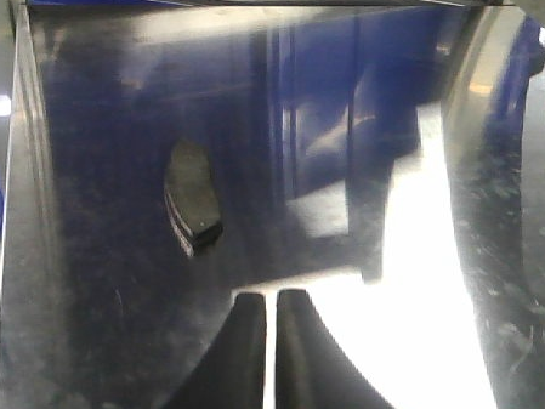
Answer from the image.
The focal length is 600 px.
Can you tell if point (88, 244) is closer to the camera than point (5, 107)? Answer yes or no.
yes

Which has the larger distance to the camera, point (171, 379) or point (501, 52)?
point (501, 52)

What is the distance between the camera and point (380, 402)? A rough figure will do. Say it as you would aloud.
seventy-nine millimetres

Give me the range from the camera to point (363, 357). A rough figure will do. Say it as you would aloud.
three hundred seventy-five millimetres

Let me check the distance from point (363, 357) to point (380, 402). A rough figure will do. Say it as you would aloud.
three hundred seven millimetres

What is the distance between the camera and point (243, 164)? A rough figure will do. Say it as you would aloud.
four hundred ninety millimetres

